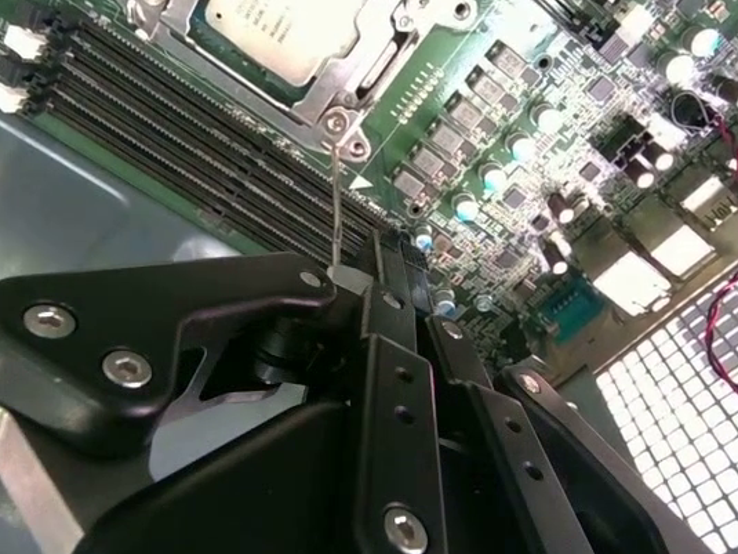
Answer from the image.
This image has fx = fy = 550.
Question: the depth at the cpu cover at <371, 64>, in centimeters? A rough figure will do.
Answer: 18 centimeters.

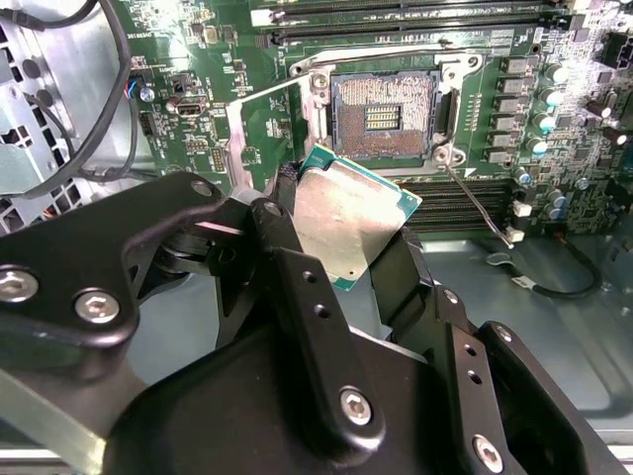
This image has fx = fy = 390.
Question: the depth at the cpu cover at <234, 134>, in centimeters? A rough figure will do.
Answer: 18 centimeters.

